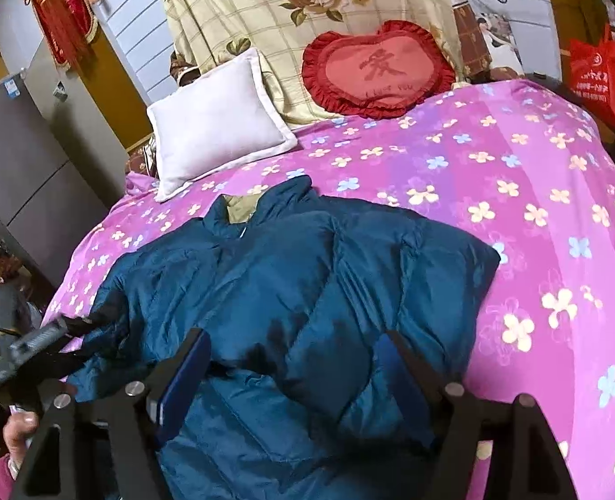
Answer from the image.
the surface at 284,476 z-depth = 0.15 meters
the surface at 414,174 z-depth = 0.39 meters
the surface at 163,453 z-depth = 0.18 meters
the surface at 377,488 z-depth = 0.13 meters
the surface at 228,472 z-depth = 0.16 meters
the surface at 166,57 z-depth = 0.83 meters
